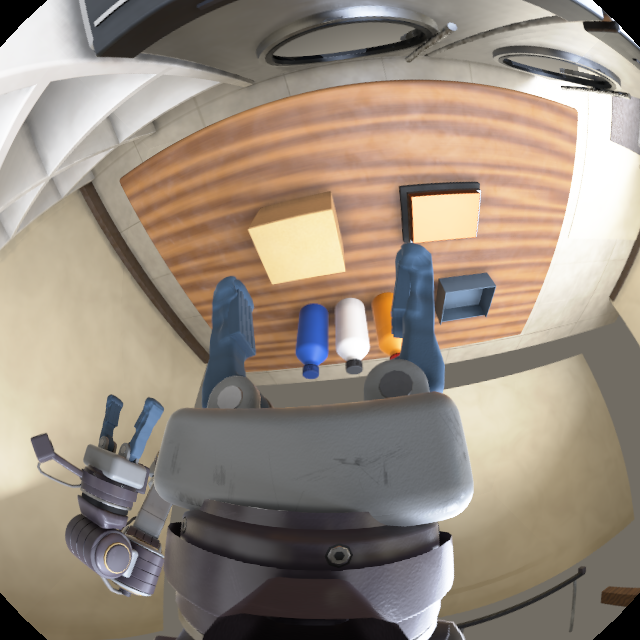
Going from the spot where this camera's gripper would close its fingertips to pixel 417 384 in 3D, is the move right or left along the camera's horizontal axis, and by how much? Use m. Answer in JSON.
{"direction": "right", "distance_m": 0.027}

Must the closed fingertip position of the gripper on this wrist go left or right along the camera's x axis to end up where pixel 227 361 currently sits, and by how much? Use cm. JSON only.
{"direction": "left", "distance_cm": 3.3}

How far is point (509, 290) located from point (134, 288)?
2.17 meters

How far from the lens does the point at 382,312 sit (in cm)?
59.8

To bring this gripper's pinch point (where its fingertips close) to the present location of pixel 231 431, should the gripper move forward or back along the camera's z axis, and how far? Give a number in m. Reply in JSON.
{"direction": "back", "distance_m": 0.072}

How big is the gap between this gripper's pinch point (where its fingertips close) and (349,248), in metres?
0.46

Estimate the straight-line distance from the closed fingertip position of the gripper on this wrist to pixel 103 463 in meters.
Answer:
0.28

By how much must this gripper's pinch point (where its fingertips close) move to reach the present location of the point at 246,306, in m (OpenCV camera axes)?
(-0.034, 0.015, -0.004)

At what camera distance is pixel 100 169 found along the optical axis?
96.1 centimetres

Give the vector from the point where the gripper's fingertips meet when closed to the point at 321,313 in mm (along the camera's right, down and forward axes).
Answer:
(4, 5, 534)

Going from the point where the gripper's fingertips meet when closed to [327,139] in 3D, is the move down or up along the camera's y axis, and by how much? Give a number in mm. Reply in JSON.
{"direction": "up", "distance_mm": 305}

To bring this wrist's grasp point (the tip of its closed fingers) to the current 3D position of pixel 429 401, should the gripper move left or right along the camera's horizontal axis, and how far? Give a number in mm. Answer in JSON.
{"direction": "right", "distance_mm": 22}

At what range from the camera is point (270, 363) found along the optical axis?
0.90 m

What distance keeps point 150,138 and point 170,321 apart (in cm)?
141.6

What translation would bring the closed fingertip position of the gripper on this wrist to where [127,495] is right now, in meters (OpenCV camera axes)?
(-0.193, 0.198, 0.037)

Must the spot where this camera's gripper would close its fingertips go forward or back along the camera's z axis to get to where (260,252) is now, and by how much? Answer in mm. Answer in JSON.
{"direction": "forward", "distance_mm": 324}

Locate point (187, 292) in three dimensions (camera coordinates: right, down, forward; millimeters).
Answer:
(-379, -79, 654)

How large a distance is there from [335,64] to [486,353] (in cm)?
269.6

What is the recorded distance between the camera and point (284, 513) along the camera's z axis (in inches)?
1.27

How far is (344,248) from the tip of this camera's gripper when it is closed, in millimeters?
457
